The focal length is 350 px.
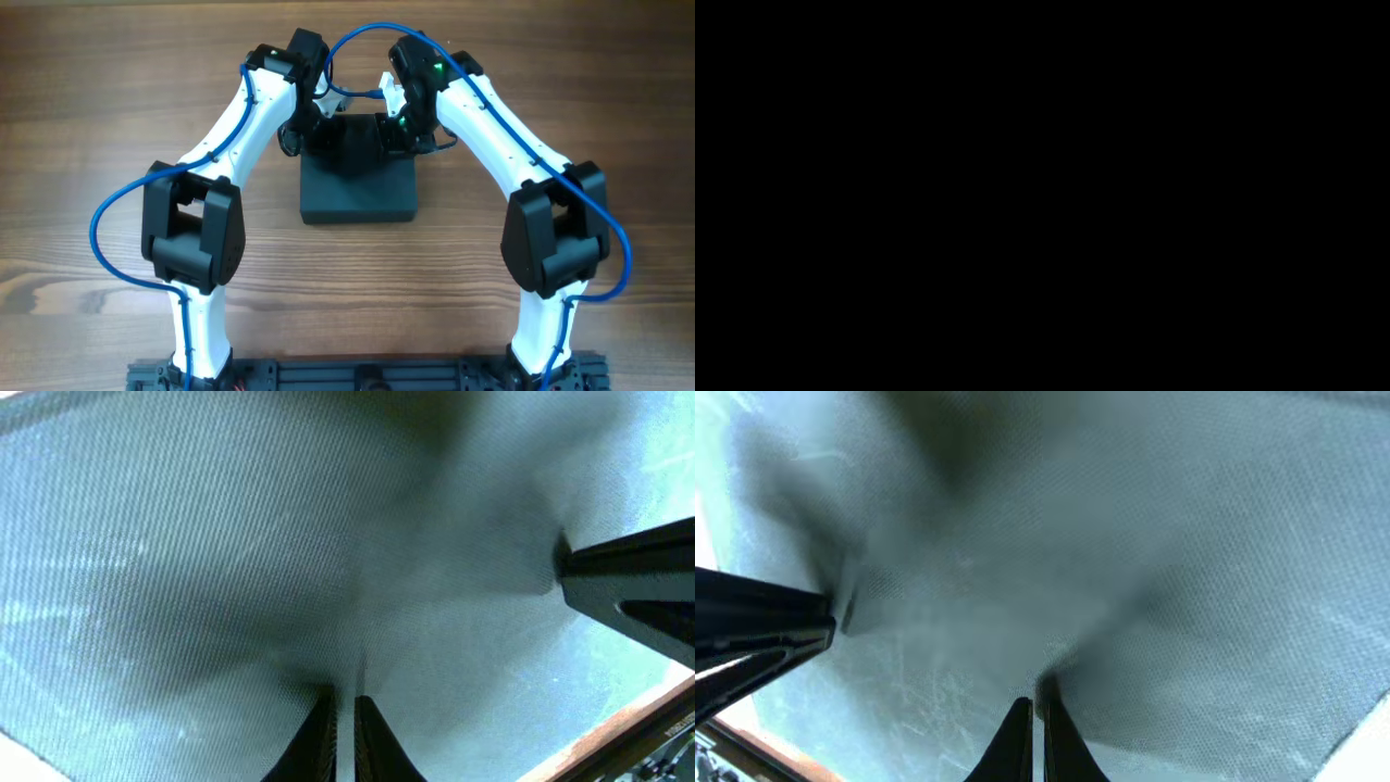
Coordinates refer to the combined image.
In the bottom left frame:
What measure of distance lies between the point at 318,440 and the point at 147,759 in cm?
8.1

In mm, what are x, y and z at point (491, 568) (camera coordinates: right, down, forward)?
(40, -5, 97)

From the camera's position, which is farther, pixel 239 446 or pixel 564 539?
pixel 564 539

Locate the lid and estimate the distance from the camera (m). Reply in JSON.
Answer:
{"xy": [218, 554], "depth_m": 0.069}

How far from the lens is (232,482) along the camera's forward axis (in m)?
0.065

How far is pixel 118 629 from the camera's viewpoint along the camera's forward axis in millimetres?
68

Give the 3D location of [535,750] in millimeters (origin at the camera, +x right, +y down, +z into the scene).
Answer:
(79, 68, 147)

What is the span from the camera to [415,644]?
97mm

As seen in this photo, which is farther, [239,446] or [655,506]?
[655,506]

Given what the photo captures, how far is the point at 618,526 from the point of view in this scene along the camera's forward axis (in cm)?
11.0

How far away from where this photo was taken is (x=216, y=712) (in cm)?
8.3

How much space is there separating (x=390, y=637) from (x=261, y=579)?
0.124ft

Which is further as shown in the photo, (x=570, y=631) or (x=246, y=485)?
(x=570, y=631)

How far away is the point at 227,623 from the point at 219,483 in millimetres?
29

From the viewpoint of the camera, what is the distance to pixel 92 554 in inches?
2.43

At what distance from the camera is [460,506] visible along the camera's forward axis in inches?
3.36

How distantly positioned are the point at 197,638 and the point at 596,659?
14.2 centimetres

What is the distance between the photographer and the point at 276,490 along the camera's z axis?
0.225ft
